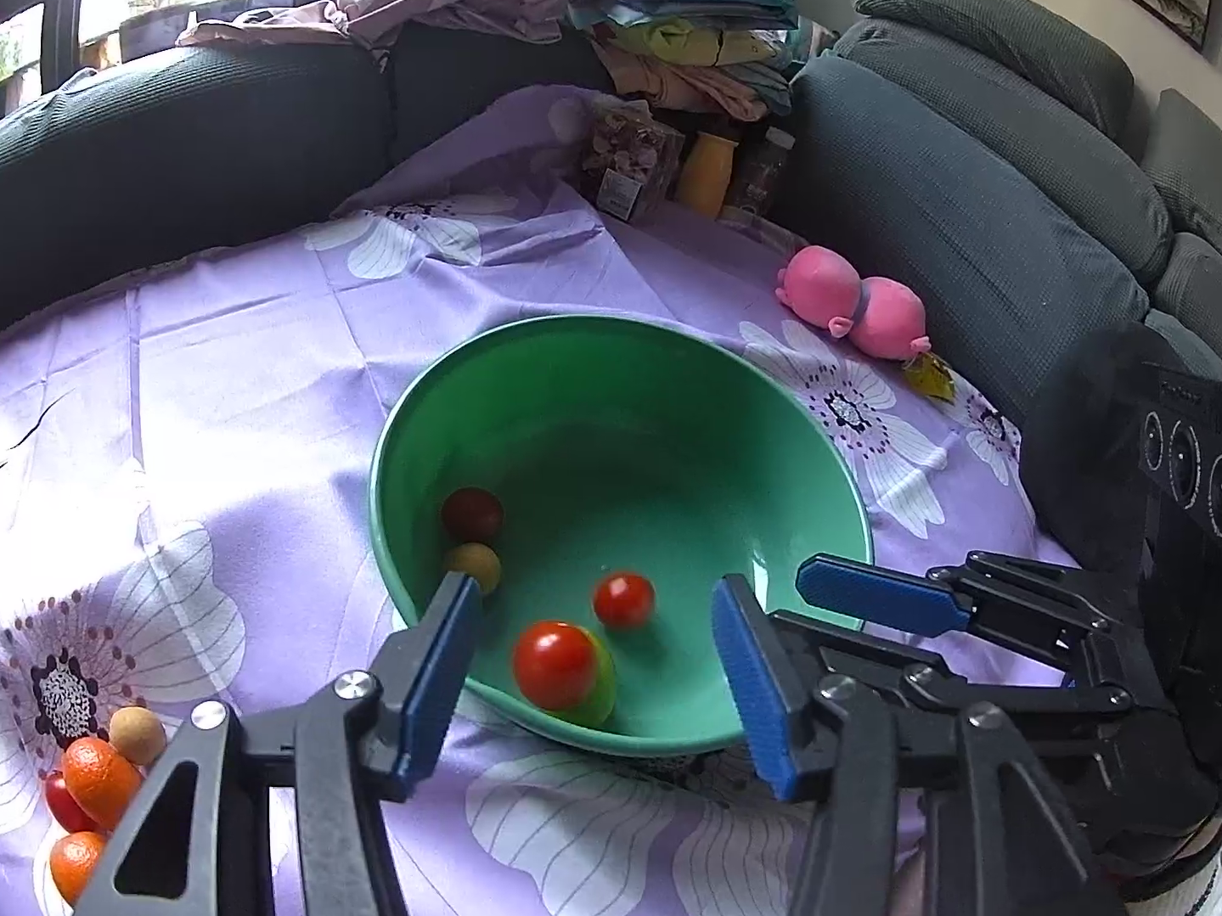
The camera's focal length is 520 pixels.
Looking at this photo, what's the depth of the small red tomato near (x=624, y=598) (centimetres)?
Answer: 21.9
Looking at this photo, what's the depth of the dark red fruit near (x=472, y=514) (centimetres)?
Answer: 23.0
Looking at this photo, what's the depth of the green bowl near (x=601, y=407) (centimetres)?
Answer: 28.2
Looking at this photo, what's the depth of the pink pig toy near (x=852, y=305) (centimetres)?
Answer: 48.1
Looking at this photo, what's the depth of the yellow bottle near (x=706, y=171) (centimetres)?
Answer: 60.5
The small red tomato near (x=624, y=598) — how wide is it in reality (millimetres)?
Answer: 27
